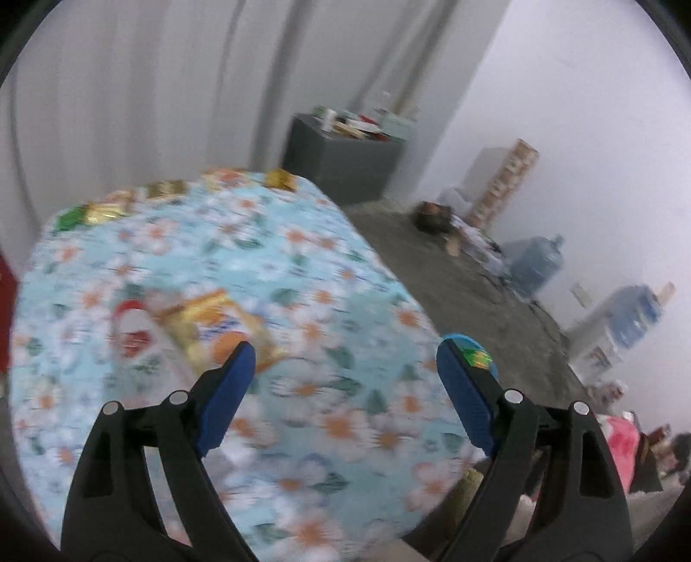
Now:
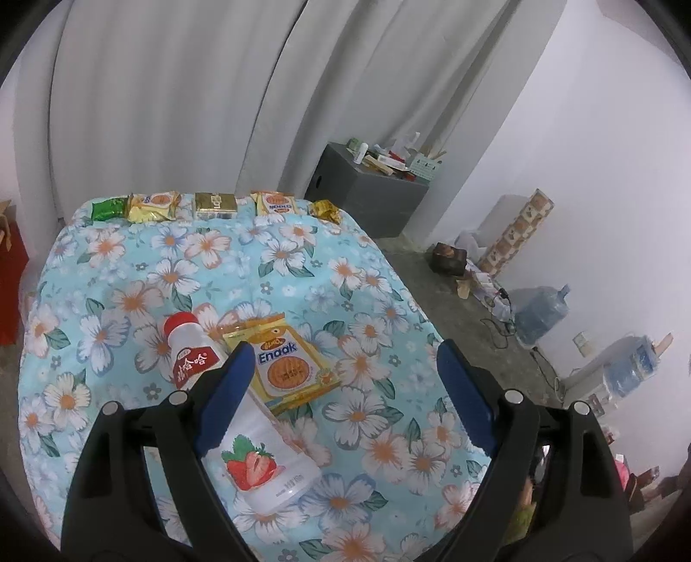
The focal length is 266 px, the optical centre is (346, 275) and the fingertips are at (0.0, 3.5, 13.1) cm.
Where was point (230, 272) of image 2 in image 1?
[178, 255]
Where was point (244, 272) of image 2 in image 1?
[191, 252]
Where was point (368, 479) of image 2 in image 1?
[322, 459]
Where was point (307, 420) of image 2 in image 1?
[251, 397]
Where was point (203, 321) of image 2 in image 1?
[152, 307]
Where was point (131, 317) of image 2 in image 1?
[90, 314]
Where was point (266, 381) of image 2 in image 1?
[207, 358]
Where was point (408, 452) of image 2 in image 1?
[369, 427]
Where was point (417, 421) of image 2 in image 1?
[379, 392]
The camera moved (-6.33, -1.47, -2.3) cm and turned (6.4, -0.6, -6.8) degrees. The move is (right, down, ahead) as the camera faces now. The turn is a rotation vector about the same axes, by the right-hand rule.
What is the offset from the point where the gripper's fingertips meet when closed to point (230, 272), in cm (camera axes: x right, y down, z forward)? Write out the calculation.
In image 1: (178, 255)
Lens distortion: too large to triangulate
Depth by eye ≈ 32.4 cm
Right of the camera ≈ -15.2 cm
Down from the camera ≈ -0.4 cm
Offset = (right, down, depth) - fingertips = (-15.2, -0.4, 32.4) - (0.0, 3.5, 13.1) = (-15.2, -3.9, 19.3) cm
If I closed now, would that point be between the fingertips? no
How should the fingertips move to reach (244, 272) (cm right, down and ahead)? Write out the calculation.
In image 1: (191, 252)
Lens distortion: too large to triangulate
Depth by eye ≈ 33.4 cm
Right of the camera ≈ -13.5 cm
Down from the camera ≈ -0.4 cm
Offset = (right, down, depth) - fingertips = (-13.5, -0.4, 33.4) - (0.0, 3.5, 13.1) = (-13.5, -3.9, 20.3) cm
If I closed now, would that point be between the fingertips? no
